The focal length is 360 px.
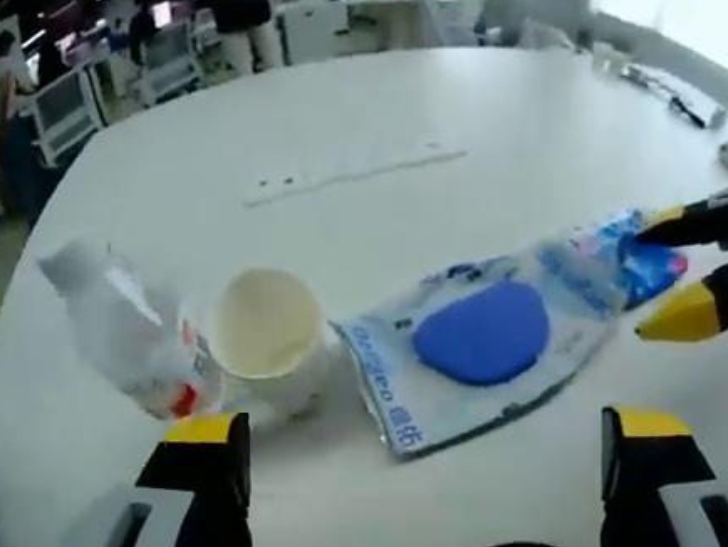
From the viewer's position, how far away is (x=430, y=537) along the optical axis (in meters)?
0.17

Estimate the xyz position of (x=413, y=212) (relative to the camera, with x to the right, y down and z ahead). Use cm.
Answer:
(5.1, -6.4, 36.6)

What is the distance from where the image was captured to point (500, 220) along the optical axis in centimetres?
34.9

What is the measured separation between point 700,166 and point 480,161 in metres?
0.49

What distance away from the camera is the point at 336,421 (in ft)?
0.74

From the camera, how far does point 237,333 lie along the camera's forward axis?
192mm

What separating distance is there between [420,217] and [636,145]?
1.555 feet

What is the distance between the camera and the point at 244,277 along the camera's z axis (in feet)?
0.69

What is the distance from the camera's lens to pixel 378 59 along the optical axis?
2.609ft

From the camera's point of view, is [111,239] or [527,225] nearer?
[527,225]

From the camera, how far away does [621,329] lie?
0.808 feet

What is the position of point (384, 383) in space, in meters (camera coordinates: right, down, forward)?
(0.013, 0.073, 0.228)

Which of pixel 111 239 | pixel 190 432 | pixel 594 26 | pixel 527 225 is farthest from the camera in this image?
pixel 594 26

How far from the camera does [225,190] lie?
0.42m

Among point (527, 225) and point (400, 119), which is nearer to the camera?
point (527, 225)

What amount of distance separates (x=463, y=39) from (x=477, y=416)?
9.734 ft

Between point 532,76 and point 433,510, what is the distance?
35.63 inches
